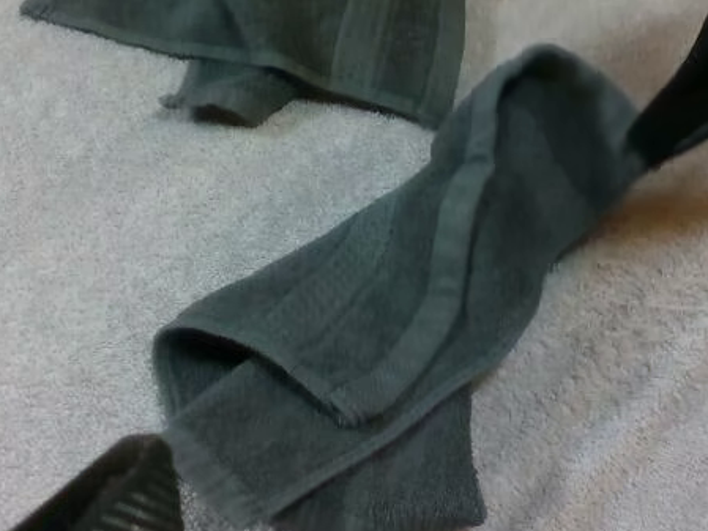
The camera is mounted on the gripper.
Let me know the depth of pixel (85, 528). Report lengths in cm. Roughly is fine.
8 cm
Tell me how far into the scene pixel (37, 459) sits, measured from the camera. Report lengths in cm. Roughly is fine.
39 cm
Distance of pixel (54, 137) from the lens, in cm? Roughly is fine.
51 cm
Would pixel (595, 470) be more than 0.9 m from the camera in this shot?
no
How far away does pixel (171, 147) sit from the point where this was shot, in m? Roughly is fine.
0.51 m
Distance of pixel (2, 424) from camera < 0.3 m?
no
